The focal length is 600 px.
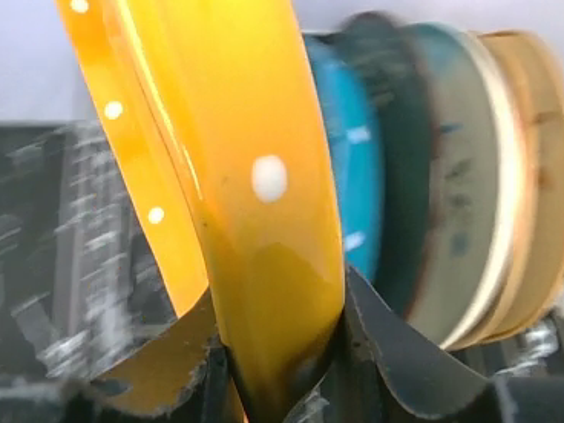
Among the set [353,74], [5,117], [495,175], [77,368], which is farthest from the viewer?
[5,117]

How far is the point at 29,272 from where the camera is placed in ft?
1.46

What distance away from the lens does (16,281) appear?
44.0cm

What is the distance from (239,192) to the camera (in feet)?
0.29

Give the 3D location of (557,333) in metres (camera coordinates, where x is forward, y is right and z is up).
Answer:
(0.468, 0.218, -0.096)

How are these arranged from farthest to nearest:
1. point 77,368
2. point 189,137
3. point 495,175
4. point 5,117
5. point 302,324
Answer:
point 5,117, point 77,368, point 495,175, point 302,324, point 189,137

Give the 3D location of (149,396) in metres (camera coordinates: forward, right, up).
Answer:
(0.073, -0.016, -0.022)

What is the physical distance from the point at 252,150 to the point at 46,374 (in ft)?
1.24

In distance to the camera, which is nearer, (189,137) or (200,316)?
(189,137)

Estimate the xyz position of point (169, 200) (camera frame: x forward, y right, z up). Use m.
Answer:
(0.235, -0.044, 0.005)

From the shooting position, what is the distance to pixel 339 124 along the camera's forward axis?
0.946 ft

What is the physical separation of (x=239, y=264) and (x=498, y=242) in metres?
0.22

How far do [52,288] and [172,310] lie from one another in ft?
0.29

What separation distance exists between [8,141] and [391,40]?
33.3 centimetres

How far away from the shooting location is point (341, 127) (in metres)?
0.29

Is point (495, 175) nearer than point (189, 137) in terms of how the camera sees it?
No

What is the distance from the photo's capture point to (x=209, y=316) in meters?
0.11

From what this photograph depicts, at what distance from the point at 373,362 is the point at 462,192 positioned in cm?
22.4

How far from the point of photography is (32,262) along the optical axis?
44.7cm

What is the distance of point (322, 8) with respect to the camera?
0.41 meters

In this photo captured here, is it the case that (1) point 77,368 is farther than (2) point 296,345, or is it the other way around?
(1) point 77,368

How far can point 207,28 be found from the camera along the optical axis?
82 millimetres

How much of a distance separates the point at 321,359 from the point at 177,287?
0.13 metres
